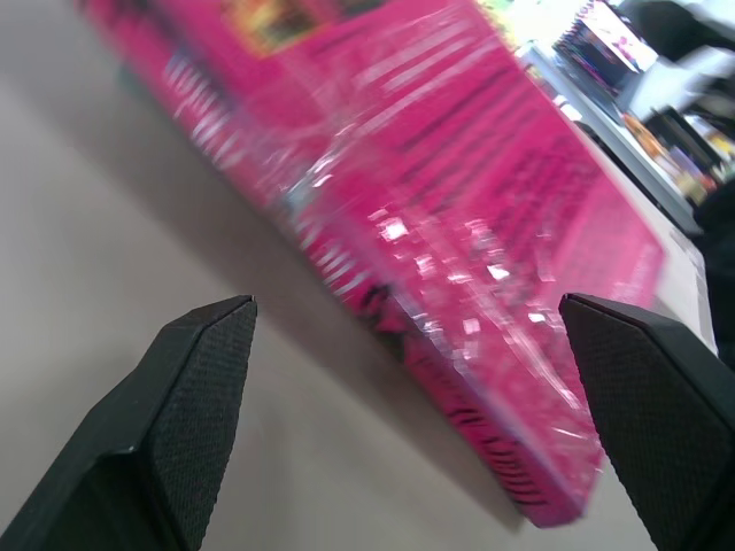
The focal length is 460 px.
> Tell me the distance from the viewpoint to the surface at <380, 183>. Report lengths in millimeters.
136
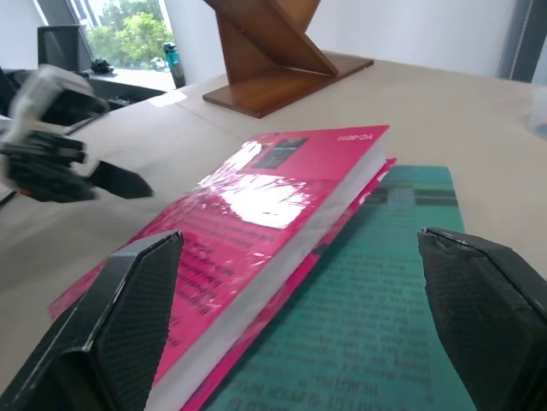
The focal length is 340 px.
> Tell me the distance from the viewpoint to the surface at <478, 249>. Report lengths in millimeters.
74
